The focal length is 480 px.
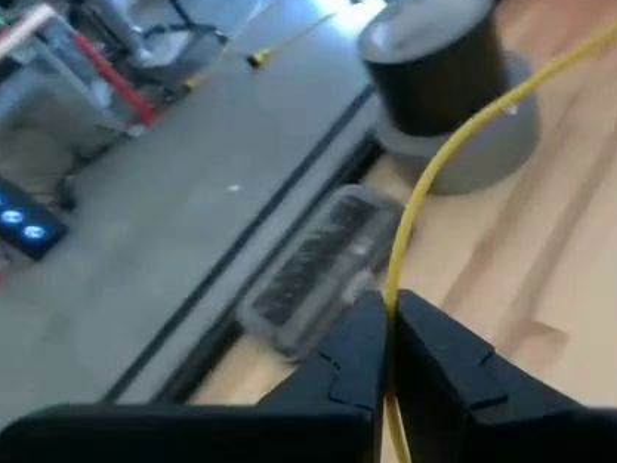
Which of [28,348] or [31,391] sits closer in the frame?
[31,391]

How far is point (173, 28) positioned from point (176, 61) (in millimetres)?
424

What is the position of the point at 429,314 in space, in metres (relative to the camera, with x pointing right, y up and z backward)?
(0.023, -0.016, -0.088)

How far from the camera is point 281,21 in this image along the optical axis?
3101 millimetres

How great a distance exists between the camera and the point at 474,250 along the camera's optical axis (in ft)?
1.20

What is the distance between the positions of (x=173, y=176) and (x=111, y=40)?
1.49 metres

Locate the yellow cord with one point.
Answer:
(389,284)

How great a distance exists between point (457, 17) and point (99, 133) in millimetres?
3198

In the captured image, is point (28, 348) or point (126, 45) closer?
point (28, 348)

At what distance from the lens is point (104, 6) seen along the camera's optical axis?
319.4 cm

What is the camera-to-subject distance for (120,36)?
3319mm

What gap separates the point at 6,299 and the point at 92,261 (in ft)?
1.69

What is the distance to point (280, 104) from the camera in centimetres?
241.0

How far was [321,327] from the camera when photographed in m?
0.36

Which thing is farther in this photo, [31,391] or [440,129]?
[31,391]

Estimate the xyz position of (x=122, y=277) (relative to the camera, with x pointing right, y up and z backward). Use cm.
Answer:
(-78.0, -19.4, -205.0)

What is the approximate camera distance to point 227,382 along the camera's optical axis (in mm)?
394

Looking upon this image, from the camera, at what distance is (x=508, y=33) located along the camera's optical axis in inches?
20.51
